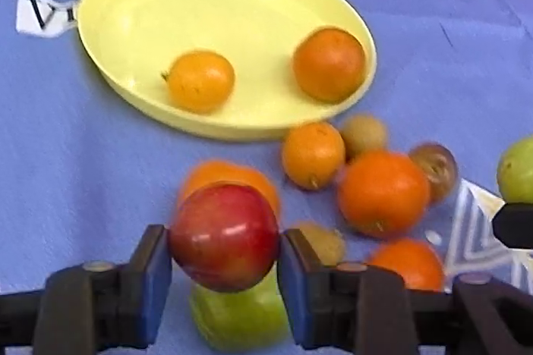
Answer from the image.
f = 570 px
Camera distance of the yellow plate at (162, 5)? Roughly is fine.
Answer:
39 cm
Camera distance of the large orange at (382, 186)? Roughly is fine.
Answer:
24 cm
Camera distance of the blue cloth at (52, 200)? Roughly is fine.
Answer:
25 cm
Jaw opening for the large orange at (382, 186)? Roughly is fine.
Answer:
4 cm
